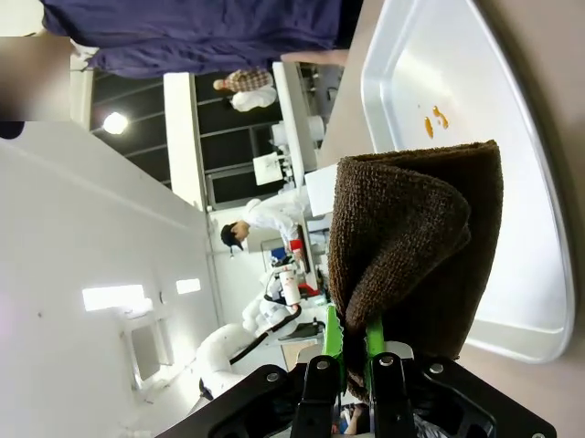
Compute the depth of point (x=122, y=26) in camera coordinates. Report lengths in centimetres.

51.7 cm

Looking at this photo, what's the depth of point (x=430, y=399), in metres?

0.088 m

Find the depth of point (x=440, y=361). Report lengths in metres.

0.094 m

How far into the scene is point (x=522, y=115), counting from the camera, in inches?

6.2 in

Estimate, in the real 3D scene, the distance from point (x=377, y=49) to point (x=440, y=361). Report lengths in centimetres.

38.7 cm

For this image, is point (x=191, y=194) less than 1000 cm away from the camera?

yes

